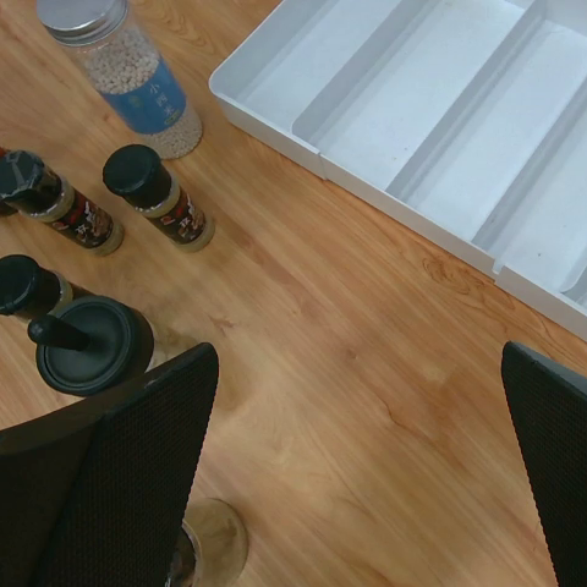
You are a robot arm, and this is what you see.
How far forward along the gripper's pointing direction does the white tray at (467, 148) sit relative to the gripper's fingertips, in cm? Roughly 28.8 centimeters.
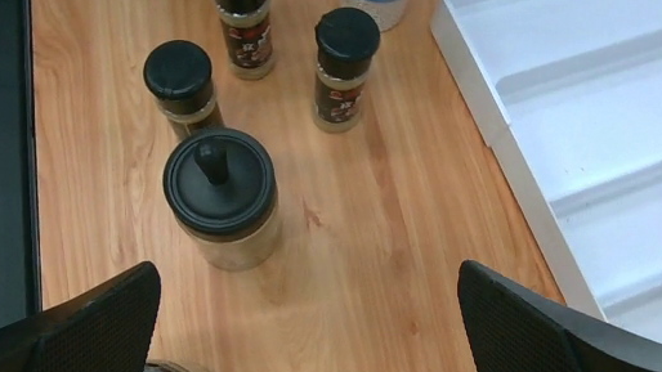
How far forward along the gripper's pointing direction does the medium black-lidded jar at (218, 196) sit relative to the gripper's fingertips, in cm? Roughly 10.0 centimeters.
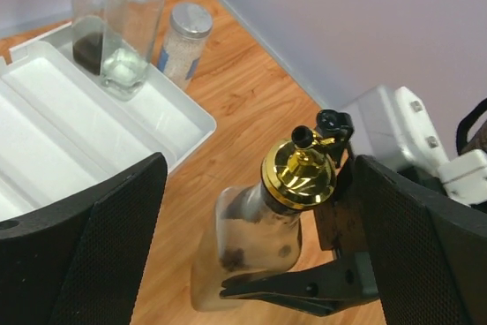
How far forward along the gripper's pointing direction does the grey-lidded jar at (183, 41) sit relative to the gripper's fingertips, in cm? Roughly 30.3 centimeters.
